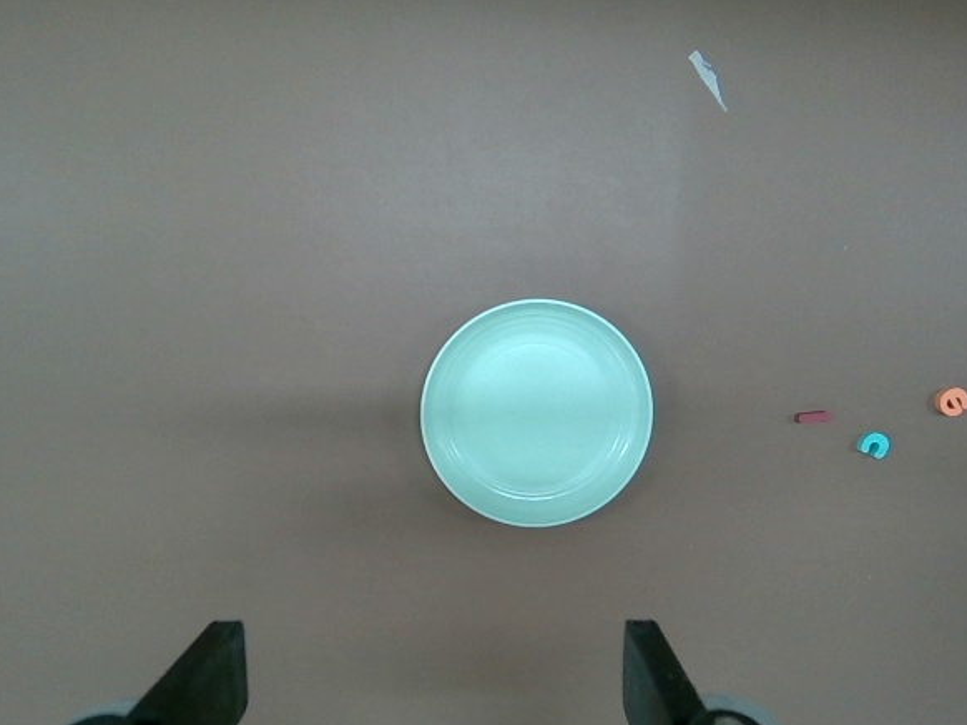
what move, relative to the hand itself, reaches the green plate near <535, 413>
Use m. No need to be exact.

right by 0.06 meters, up by 0.01 meters, forward by 0.41 meters

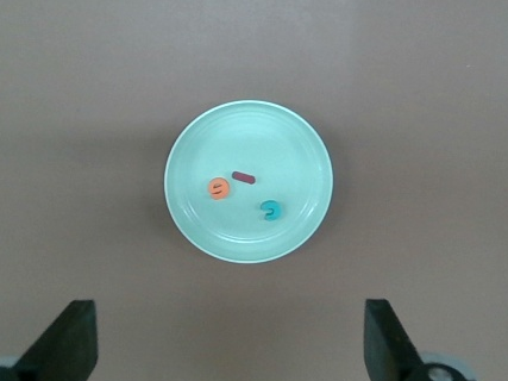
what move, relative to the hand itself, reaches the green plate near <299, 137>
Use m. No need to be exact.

right by 0.06 meters, up by 0.03 meters, forward by 0.39 meters

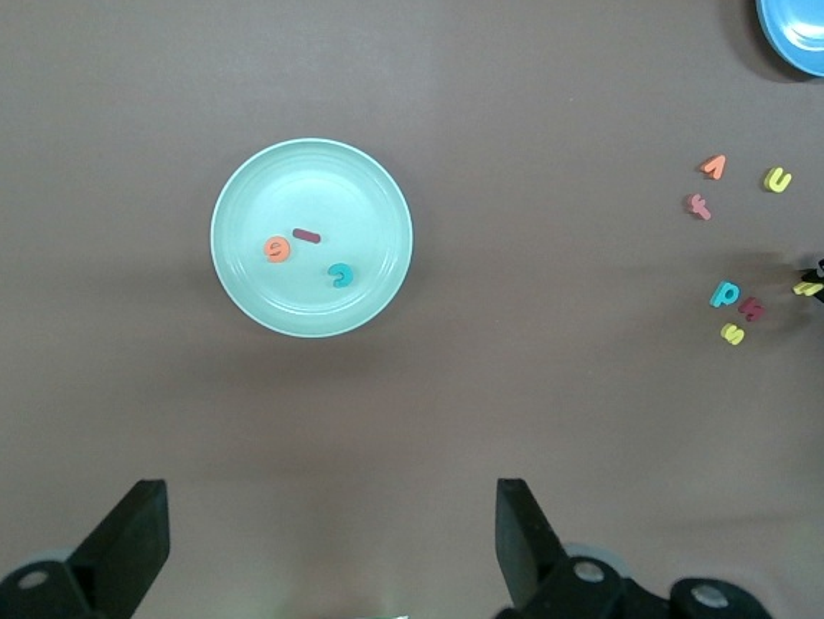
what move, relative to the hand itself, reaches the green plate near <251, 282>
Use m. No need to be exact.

left by 0.11 meters, up by 0.03 meters, forward by 0.40 meters

